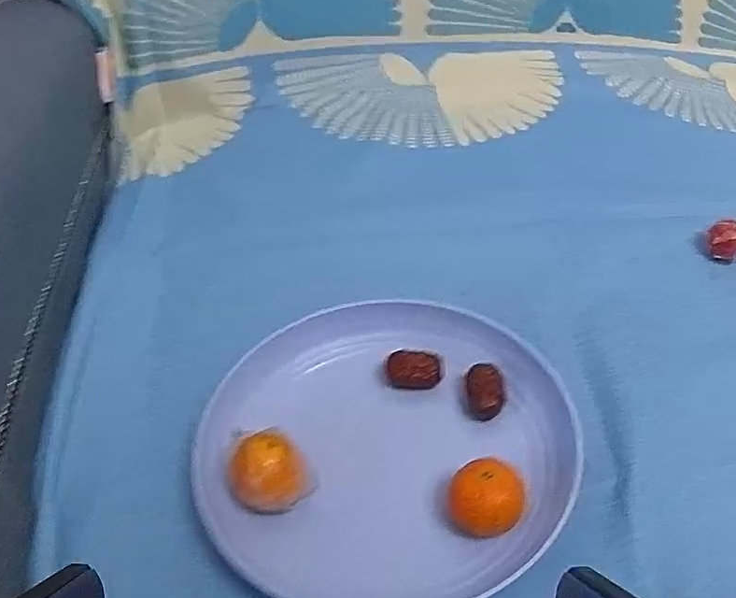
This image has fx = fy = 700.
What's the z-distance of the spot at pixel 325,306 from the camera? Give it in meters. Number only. 0.463
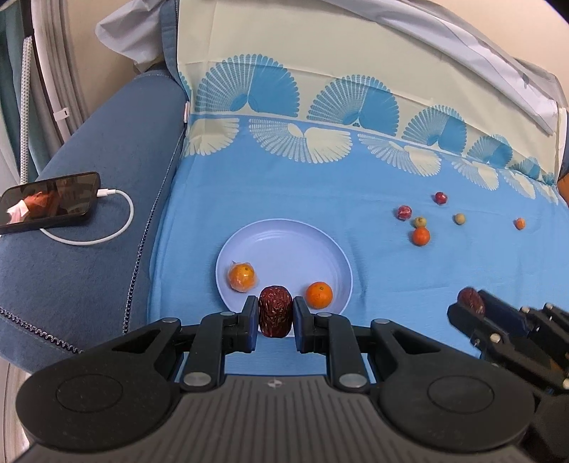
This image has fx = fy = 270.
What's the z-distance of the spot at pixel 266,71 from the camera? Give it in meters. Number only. 0.569
